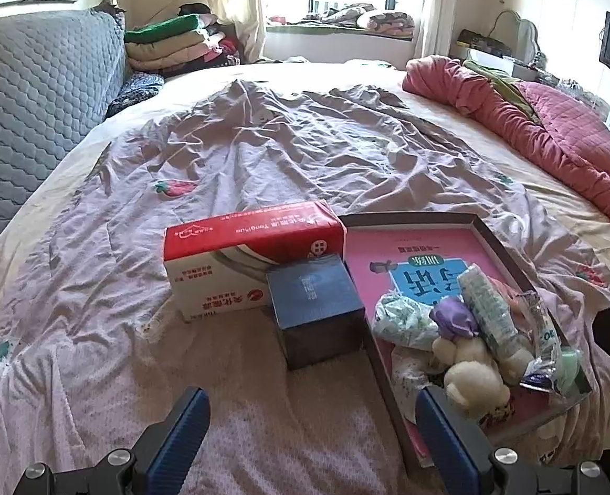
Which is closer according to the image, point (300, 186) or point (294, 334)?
point (294, 334)

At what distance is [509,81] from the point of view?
1.036 meters

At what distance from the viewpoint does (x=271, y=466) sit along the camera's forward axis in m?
0.205

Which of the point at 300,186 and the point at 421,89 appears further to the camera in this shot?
the point at 421,89

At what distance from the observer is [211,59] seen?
1611 millimetres

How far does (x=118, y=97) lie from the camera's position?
1.154 meters

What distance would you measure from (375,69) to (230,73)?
0.760 m

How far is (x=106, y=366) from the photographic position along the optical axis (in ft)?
0.855

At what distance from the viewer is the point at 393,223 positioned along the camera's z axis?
42.3cm

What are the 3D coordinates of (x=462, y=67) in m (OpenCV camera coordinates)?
(0.585, -0.727, 1.002)

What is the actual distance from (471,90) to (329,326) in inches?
42.70

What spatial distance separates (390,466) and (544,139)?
0.983 metres

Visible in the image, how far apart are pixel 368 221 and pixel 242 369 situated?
0.245 metres

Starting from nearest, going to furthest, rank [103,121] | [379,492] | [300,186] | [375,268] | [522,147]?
[379,492]
[375,268]
[300,186]
[522,147]
[103,121]

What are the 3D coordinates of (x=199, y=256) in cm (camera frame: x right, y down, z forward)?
(-9.6, 0.6, 28.4)

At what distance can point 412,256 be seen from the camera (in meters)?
0.391

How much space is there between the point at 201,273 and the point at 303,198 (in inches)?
10.04

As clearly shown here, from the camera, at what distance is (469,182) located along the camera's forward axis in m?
0.583

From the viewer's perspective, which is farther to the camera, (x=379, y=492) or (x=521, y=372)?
(x=521, y=372)

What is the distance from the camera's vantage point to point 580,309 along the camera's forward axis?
313 millimetres

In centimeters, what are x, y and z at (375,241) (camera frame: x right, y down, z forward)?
(8.9, -0.8, 40.6)

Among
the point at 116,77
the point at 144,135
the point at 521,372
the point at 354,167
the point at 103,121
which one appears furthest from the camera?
the point at 116,77

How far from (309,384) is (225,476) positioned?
0.367 feet
